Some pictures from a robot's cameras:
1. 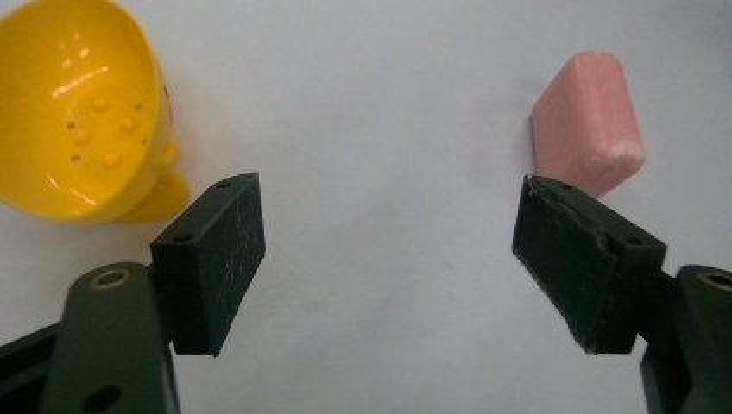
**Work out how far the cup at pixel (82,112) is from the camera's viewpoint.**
0.187 metres

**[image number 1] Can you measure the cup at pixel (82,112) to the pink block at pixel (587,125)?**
0.252 metres

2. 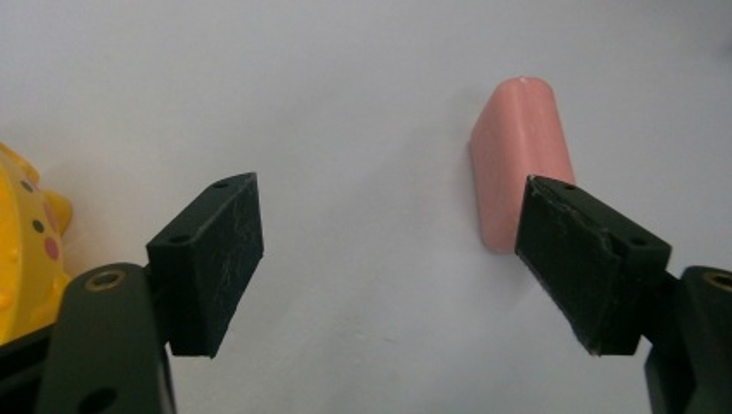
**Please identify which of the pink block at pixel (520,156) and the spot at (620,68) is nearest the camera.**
The pink block at pixel (520,156)

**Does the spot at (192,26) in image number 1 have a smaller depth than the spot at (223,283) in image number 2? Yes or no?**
No

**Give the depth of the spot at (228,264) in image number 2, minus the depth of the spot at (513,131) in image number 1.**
-0.155 metres

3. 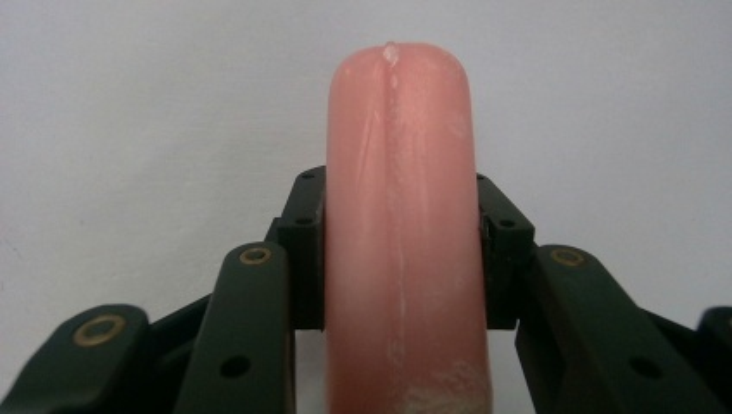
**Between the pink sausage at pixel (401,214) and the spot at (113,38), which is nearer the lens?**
The pink sausage at pixel (401,214)

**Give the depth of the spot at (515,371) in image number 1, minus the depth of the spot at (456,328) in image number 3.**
0.104 metres

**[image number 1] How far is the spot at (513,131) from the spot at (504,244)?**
0.082 metres

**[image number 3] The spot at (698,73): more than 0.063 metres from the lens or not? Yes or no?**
Yes

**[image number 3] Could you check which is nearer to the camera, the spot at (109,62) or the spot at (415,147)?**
The spot at (415,147)

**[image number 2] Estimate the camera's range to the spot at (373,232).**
0.205 metres

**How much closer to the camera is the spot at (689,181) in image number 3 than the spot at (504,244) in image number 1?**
0.074 metres

